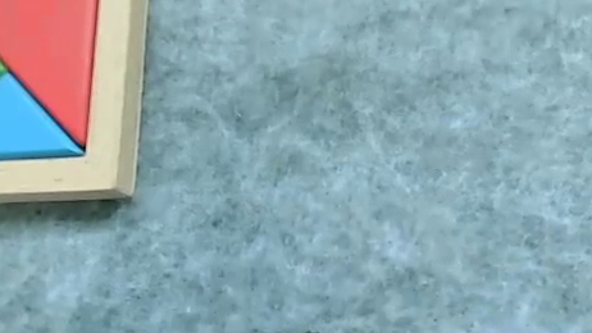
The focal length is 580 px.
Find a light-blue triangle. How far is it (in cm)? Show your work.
Location: (5, 126)
Edges: (5, 73), (9, 159)
Apparent size = sqrt((9 - 5)^2 + (159 - 73)^2) = 86 px
Real size: about 2.4 cm
Depth = focal length * real size / apparent size = 580 * 2.4 / 86 = 16.2 cm
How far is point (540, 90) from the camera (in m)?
0.14
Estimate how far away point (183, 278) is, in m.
0.15
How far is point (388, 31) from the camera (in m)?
0.15
